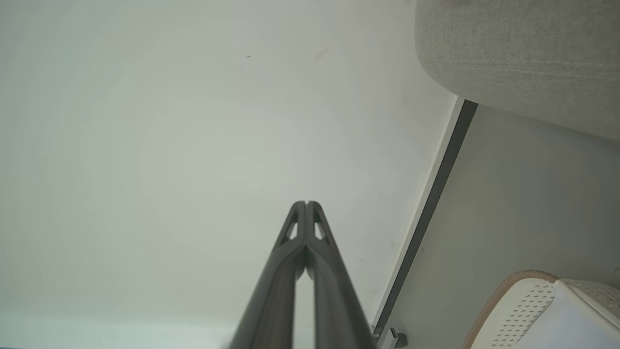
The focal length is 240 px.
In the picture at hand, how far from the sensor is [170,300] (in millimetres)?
904

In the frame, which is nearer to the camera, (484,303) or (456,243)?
(484,303)

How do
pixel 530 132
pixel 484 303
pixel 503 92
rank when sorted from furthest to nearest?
pixel 484 303 > pixel 530 132 > pixel 503 92

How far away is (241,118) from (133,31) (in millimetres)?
277

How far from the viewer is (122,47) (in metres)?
0.500

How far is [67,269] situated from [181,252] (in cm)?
41.6

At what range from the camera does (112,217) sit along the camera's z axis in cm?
70.3

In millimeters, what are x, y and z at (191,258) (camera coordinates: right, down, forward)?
(-403, 229, 807)

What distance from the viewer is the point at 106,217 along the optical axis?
0.702 metres

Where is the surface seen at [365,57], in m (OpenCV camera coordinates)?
(0.132, -0.311, 0.545)

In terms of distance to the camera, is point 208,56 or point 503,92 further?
point 208,56

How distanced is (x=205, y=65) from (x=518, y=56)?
0.562 m

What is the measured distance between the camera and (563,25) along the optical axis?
0.449 ft

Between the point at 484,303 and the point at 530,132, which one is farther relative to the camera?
the point at 484,303

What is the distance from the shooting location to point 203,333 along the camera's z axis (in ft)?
3.373

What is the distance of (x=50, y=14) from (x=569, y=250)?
3.641ft

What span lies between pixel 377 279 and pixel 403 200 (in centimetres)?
36.3

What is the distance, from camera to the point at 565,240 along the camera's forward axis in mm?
402

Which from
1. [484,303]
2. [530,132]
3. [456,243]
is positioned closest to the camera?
[530,132]

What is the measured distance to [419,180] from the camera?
0.718 metres

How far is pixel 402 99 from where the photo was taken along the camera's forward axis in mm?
598

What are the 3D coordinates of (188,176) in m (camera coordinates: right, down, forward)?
(-0.335, -0.044, 0.660)

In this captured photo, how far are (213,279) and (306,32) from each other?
2.728ft
